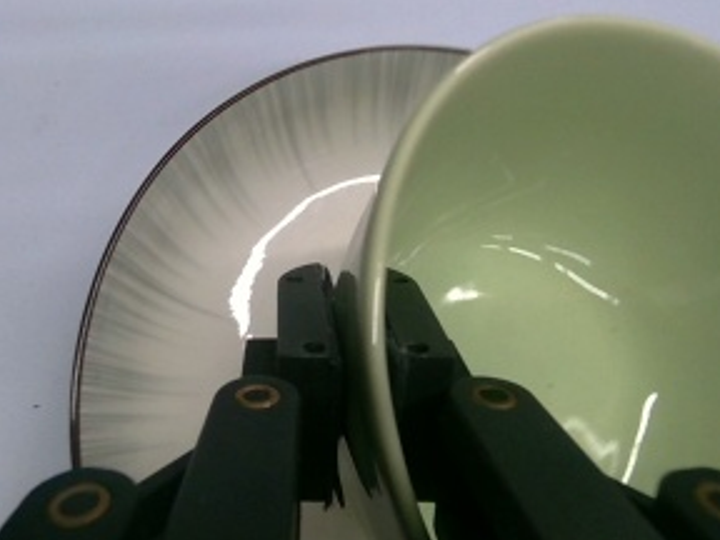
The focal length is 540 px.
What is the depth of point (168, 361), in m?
0.131
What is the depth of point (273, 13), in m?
0.185
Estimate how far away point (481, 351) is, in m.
0.138
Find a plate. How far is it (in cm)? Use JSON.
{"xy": [253, 198], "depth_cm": 14.6}
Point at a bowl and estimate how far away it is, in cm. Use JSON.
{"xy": [593, 208], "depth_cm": 12.0}
